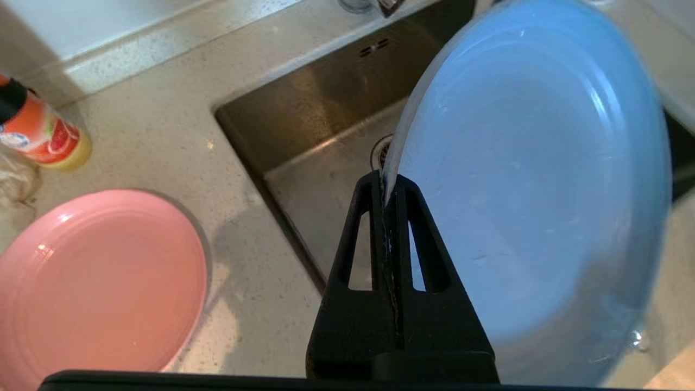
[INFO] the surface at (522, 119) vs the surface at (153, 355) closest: The surface at (522, 119)
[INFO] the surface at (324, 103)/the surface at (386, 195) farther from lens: The surface at (324, 103)
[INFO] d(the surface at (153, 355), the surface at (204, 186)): 0.176 m
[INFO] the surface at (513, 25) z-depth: 0.150 m
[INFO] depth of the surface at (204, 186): 0.397 m
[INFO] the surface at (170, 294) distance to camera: 0.348 m
